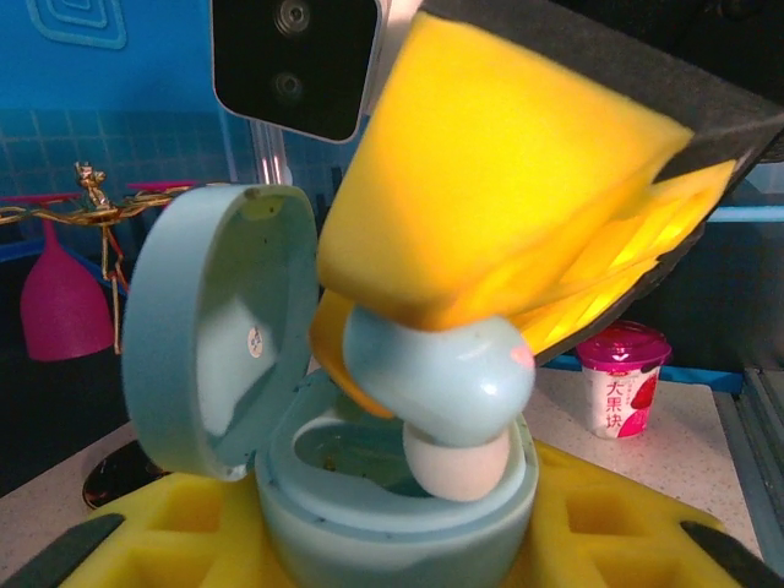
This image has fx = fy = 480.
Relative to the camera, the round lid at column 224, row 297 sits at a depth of 7.0 cm.
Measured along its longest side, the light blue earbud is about 1.9 cm.
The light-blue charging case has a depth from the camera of 6.9 cm.
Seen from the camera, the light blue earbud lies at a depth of 4.8 cm.
